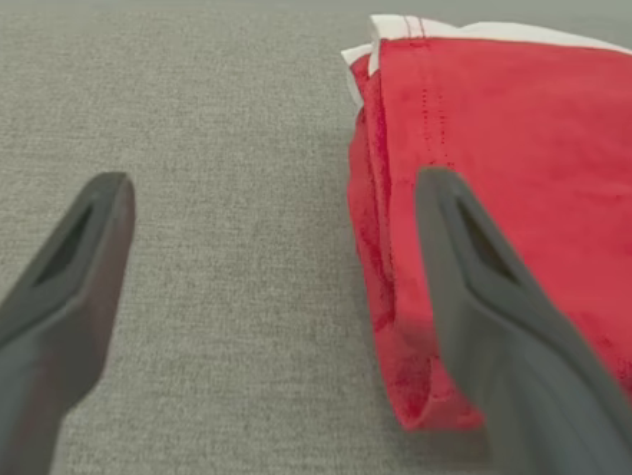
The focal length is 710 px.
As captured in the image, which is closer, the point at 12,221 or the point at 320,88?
the point at 12,221

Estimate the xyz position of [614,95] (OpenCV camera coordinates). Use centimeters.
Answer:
(9.1, -4.4, 22.3)

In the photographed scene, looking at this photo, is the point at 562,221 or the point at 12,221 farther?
the point at 12,221

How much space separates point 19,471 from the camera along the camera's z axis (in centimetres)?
7.0

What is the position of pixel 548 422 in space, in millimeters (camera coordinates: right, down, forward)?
(22, 18, 74)

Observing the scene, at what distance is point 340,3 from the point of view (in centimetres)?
73.1

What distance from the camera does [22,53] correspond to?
0.335 m

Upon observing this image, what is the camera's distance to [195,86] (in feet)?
1.052

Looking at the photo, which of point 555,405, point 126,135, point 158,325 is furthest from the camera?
point 126,135

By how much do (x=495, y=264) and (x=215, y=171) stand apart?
196mm

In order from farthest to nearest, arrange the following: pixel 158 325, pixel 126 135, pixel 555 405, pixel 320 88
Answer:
pixel 320 88
pixel 126 135
pixel 158 325
pixel 555 405

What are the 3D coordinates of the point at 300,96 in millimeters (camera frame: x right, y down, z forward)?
(-6, -64, 322)

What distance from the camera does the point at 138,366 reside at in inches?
8.30

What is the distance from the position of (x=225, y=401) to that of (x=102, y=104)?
157 mm

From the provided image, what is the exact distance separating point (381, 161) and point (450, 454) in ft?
0.264

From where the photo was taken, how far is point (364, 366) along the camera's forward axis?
0.220m

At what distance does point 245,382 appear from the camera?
212 millimetres

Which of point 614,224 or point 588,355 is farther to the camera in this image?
point 614,224

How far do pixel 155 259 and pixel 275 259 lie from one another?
41 millimetres

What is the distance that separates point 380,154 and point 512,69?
57 mm

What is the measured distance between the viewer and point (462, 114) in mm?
216

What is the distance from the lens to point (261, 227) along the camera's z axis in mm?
256

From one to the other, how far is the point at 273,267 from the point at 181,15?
0.214m
